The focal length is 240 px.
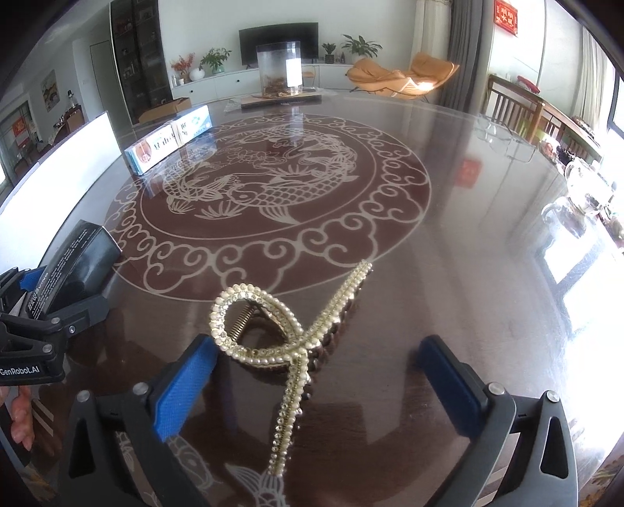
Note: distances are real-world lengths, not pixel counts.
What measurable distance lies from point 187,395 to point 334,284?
0.315 ft

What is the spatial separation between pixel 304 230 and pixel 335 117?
10.25 inches

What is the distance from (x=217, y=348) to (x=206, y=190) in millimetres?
153

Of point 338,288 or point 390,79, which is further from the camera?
point 390,79

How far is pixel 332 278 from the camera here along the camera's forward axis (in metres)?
0.140

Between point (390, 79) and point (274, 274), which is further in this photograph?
point (390, 79)

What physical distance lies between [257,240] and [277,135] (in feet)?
0.614

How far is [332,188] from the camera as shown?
0.194m

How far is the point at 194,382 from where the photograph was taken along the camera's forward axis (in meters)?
0.083

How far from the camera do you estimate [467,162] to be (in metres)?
0.244

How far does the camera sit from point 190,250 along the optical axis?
0.505ft

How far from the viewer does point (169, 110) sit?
1915 millimetres

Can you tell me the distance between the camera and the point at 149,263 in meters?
0.148

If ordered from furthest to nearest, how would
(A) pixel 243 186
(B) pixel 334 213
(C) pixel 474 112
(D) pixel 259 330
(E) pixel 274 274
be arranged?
(C) pixel 474 112, (A) pixel 243 186, (B) pixel 334 213, (E) pixel 274 274, (D) pixel 259 330

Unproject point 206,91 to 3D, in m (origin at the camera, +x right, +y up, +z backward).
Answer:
(-1.299, 2.094, -2.052)

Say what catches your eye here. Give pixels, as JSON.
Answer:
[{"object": "pearl hair clip", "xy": [280, 335]}]

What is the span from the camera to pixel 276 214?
0.174 meters

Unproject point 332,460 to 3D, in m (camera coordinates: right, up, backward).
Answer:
(0.007, -0.085, -0.081)
